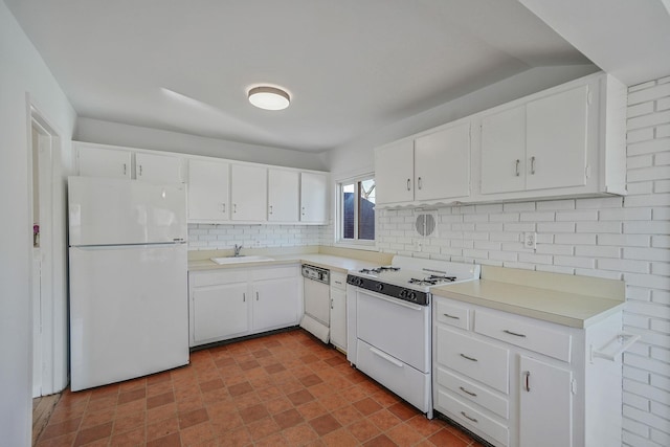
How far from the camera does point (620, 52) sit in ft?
4.38

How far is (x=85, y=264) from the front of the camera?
2.32m

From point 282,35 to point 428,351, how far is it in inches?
86.1

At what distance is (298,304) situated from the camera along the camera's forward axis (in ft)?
11.8

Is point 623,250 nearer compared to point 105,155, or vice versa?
point 623,250

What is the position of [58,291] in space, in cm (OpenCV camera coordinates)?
(-216, 53, 229)

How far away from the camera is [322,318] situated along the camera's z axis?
322cm

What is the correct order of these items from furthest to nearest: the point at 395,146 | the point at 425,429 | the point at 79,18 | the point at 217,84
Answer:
the point at 395,146
the point at 217,84
the point at 425,429
the point at 79,18

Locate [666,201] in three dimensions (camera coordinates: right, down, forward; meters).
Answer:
(1.70, -0.11, 1.50)

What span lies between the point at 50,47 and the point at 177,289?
1.93 meters

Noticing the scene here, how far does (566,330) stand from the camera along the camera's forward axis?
137cm

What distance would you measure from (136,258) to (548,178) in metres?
3.09

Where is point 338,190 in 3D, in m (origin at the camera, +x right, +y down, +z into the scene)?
(0.05, -0.48, 4.23)

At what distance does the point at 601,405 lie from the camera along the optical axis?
1438mm

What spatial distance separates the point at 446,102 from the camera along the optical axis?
262 cm

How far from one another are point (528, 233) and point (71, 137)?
396cm

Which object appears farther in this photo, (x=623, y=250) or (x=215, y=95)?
(x=215, y=95)

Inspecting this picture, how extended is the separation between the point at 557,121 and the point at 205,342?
11.4 ft

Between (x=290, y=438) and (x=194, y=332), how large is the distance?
1.66 meters

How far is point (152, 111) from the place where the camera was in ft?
9.25

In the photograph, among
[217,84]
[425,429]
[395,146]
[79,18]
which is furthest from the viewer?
[395,146]

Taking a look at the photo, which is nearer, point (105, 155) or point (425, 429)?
point (425, 429)

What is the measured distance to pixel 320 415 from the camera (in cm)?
204
